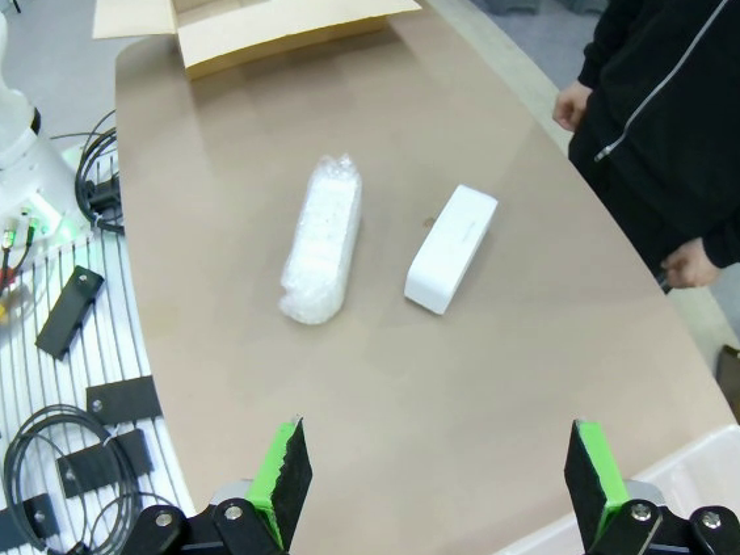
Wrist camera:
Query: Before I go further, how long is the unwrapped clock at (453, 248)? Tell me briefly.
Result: Roughly 14 cm at its longest.
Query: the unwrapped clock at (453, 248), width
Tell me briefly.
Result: Just about 5 cm.
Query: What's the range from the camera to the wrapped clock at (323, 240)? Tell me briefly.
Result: Estimated at 45 cm.
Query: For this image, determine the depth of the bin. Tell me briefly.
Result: 42 cm, roughly.
